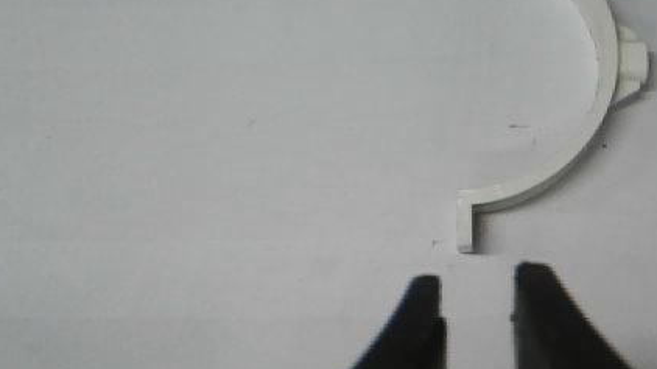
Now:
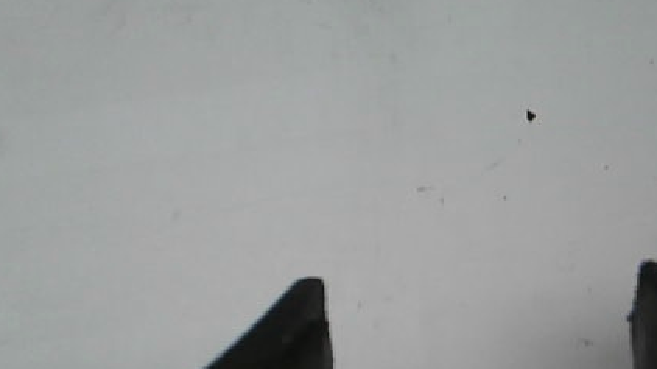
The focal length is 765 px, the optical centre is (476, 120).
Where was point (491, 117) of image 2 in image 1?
[596, 58]
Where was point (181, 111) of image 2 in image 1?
[268, 16]
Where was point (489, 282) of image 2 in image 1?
[577, 233]
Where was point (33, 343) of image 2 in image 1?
[88, 234]
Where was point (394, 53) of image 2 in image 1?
out of view
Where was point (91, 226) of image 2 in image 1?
[162, 122]
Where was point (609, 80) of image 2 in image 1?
out of view
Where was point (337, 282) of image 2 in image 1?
[411, 212]
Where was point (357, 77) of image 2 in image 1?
[456, 1]
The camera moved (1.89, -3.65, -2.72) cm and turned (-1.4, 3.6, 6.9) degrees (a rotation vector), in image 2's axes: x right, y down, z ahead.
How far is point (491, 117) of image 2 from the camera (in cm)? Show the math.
Match in image 1: (596, 58)
Lens distortion: small
Corrected for the turn = (596, 58) rotated by (1.4, -3.6, -6.9) degrees = (538, 29)
Parallax in y = 29 - 117 = -88 px
Pixels from centre = 29 - 120 = -91 px
Depth = (focal length * move down - pixels from centre * move ahead) / parallax = (765 * (-3.65) - (-91) * (-2.72)) / (-88) = (-2792.25 - 247.52) / (-88) = -3039.77 / (-88) = 34.5 cm
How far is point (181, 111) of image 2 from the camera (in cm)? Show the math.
Match in image 1: (268, 16)
Lens distortion: small
Corrected for the turn = (268, 16) rotated by (1.4, -3.6, -6.9) degrees = (202, 24)
Parallax in y = 24 - 111 = -87 px
Pixels from centre = 24 - 120 = -96 px
Depth = (focal length * move down - pixels from centre * move ahead) / parallax = (765 * (-3.65) - (-96) * (-2.72)) / (-87) = (-2792.25 - 261.12) / (-87) = -3053.37 / (-87) = 35.1 cm
